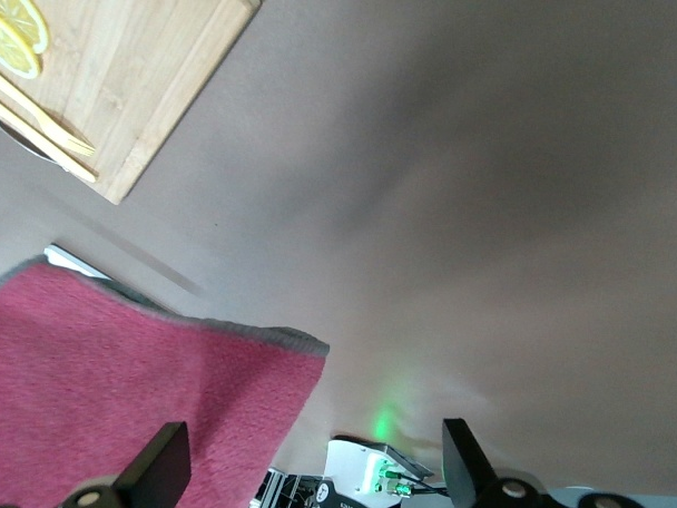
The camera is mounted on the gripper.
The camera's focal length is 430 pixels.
Query: Moving sideways, through which edge could the cloth at x=91, y=368 leave the frame after the shorter trip: left or right?
Result: Left
Query: Hit the cloth at x=91, y=368 from its left side, as seen in the image: would it move toward the picture's middle?
Result: Yes
